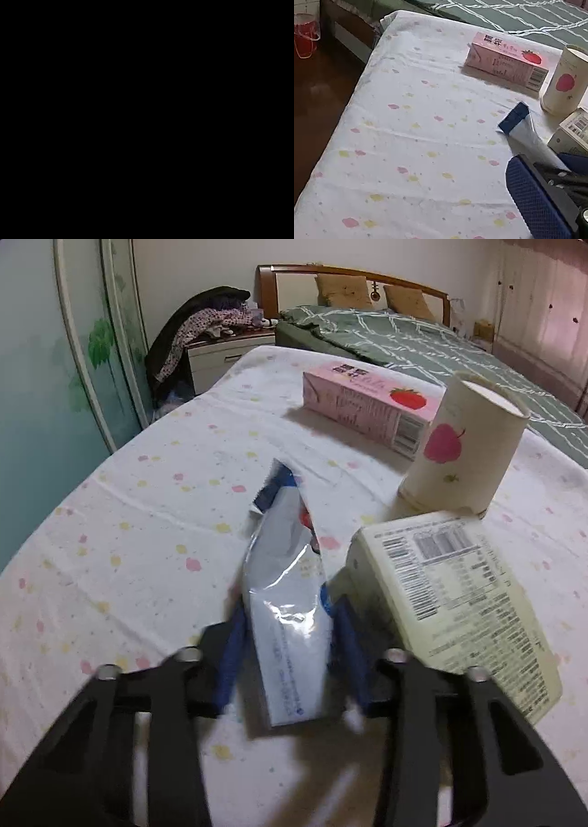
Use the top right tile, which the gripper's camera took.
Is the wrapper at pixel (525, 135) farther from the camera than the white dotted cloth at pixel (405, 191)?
Yes
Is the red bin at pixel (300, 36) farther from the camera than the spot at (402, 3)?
Yes
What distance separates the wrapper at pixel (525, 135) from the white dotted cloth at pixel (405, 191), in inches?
6 in
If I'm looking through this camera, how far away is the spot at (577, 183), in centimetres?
18 cm
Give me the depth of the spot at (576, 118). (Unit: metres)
0.30 m
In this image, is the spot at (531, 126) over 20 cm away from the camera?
Yes
